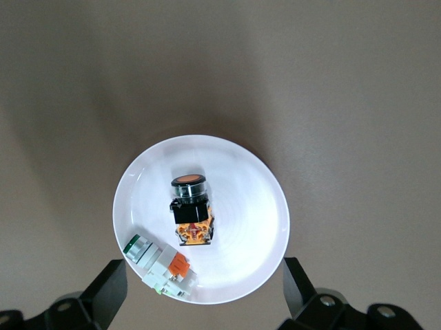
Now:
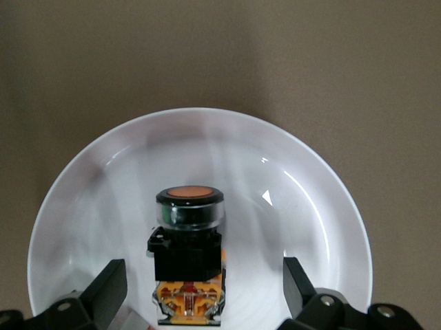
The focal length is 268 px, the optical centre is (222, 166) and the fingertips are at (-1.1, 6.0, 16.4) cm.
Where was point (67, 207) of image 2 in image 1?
[127, 193]
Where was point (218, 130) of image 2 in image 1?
[203, 145]
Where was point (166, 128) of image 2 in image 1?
[173, 146]
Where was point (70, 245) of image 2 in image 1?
[131, 212]
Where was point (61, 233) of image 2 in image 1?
[126, 207]
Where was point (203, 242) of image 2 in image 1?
[197, 203]
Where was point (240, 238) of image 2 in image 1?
[219, 199]
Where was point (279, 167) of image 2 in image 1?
[238, 162]
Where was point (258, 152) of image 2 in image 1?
[225, 155]
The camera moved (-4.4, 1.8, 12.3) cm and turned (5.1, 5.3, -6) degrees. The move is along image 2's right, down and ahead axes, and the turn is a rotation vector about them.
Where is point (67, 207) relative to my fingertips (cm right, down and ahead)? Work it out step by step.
Match in image 1: (127, 193)
Lens distortion: small
With the camera's turn undone = (127, 193) rotated by (-5.1, -5.3, 6) degrees = (93, 207)
Parallax in x = 93 - 67 = 26 px
Pixels from centre = 93 - 222 = -129 px
Depth = (focal length · move right - pixels from centre · move ahead) / parallax = (268 · (-4.4) - (-129) · 12.3) / 26 = (-1179.2 - (-1586.7)) / 26 = 407.5 / 26 = 15.7 cm
Right of the camera = (x - centre x) · depth / focal length = (67 - 222) · 15.7 / 268 = -9.1 cm
Down from the camera = (y - centre y) · depth / focal length = (207 - 166) · 15.7 / 268 = 2.4 cm
From the fingertips = (right, down, depth) - fingertips = (-9.1, 2.4, 15.7) - (-1.1, 6.0, 16.4) = (-8.0, -3.6, -0.7) cm
Between the fingers? no
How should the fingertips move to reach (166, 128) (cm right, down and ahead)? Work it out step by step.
Match in image 1: (173, 146)
Lens distortion: small
With the camera's turn undone = (173, 146) rotated by (-5.1, -5.3, 6) degrees = (148, 163)
Parallax in y = 163 - 128 = 35 px
Pixels from centre = 163 - 166 = -3 px
Depth = (focal length · move down - pixels from centre · move ahead) / parallax = (268 · 1.8 - (-3) · 12.3) / 35 = (482.4 - (-36.9)) / 35 = 519.3 / 35 = 14.8 cm
Right of the camera = (x - centre x) · depth / focal length = (166 - 222) · 14.8 / 268 = -3.1 cm
Down from the camera = (y - centre y) · depth / focal length = (128 - 166) · 14.8 / 268 = -2.1 cm
From the fingertips = (right, down, depth) - fingertips = (-3.1, -2.1, 14.8) - (-1.1, 6.0, 16.4) = (-2.0, -8.1, -1.6) cm
Between the fingers? no
